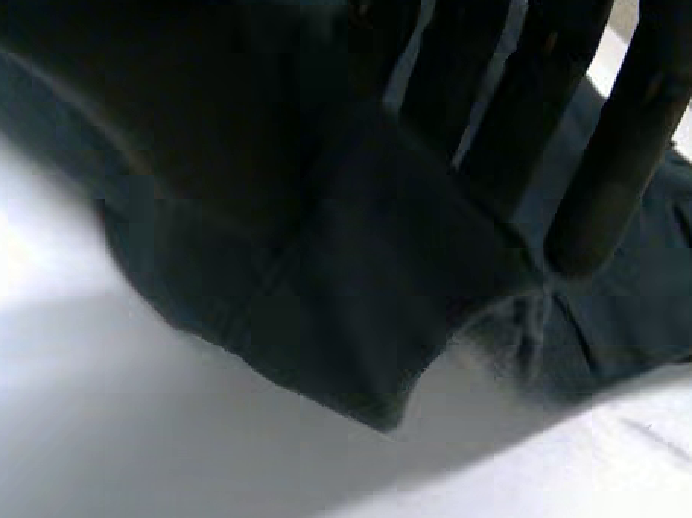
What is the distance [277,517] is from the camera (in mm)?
142

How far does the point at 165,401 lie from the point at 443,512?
0.079 m

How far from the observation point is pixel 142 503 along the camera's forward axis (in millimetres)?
134

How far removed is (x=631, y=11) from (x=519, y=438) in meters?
0.665

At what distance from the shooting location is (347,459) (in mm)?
157

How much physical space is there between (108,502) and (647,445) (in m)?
0.189

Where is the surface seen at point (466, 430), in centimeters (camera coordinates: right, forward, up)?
(3.7, 18.1, -5.3)

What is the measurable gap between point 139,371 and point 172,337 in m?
0.012

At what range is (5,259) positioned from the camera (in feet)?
0.514

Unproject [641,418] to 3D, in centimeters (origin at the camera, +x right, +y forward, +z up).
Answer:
(11.8, 22.9, -6.4)

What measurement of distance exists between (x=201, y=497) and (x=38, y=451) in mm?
36

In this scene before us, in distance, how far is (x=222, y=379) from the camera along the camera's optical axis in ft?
0.515

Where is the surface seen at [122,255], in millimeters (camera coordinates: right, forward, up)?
(-60, 166, 1)

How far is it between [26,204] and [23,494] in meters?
0.075

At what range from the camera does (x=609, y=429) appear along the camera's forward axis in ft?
0.709

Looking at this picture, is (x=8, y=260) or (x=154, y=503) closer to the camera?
(x=154, y=503)

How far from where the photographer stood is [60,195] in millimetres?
169

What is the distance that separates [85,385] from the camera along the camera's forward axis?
144 millimetres

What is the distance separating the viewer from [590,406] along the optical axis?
0.717 ft
